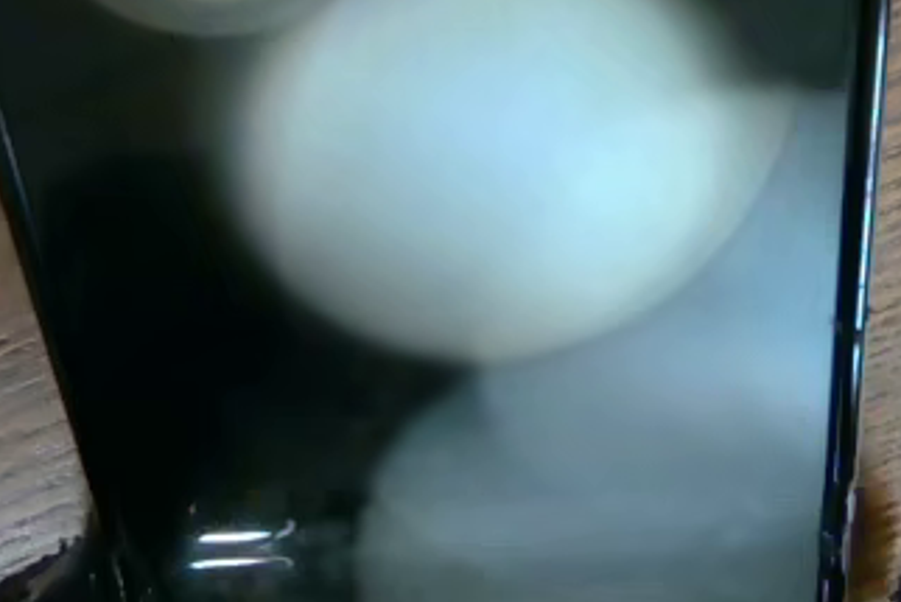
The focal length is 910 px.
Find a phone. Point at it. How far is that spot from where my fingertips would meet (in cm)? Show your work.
Where the fingertips would meet: pixel (522, 601), depth ≈ 9.5 cm
Phone: pixel (421, 35), depth ≈ 7.3 cm
Ahead = object depth - fingertip depth = 7.3 - 9.5 = -2.2 cm
Right of the fingertips ≈ -0.8 cm
Down from the fingertips ≈ -5.3 cm
Straight-line distance = √(ahead² + right² + down²) = √((-2.2)² + (-0.8)² + (-5.3)²) = 5.8 cm
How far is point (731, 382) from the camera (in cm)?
8.6
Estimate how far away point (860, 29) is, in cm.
7.6
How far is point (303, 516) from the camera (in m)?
0.09
